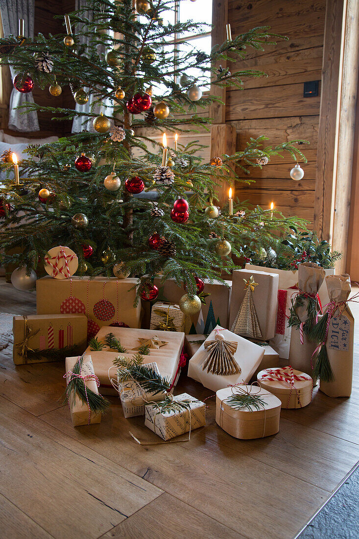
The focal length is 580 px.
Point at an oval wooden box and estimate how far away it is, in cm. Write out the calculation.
Pixel: (247, 417)
Opposite edges: (215, 411), (278, 419)
Span in the image = √((278 - 215)² + (419 - 411)²) = 64 px
Real span ≈ 16.5 cm
Depth = focal length · real span / span in the image = 580 · 16.5 / 64 = 149.5 cm
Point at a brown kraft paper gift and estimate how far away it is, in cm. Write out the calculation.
Pixel: (308, 346)
Opposite edges: (299, 370), (310, 262)
Span in the image = √((310 - 299)² + (370 - 262)²) = 109 px
Real span ≈ 33.5 cm
Depth = focal length · real span / span in the image = 580 · 33.5 / 109 = 178.3 cm
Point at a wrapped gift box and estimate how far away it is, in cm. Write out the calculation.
Pixel: (90, 300)
Opposite edges: (36, 290), (139, 306)
Span in the image = √((139 - 36)² + (306 - 290)²) = 104 px
Real span ≈ 35.6 cm
Depth = focal length · real span / span in the image = 580 · 35.6 / 104 = 198.5 cm
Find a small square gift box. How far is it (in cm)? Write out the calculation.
Pixel: (225, 360)
Opposite edges: (188, 371), (263, 349)
Span in the image = √((263 - 188)² + (371 - 349)²) = 78 px
Real span ≈ 23.7 cm
Depth = focal length · real span / span in the image = 580 · 23.7 / 78 = 176.2 cm
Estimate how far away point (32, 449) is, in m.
1.45
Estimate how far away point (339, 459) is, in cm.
145.1
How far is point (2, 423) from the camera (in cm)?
155.8
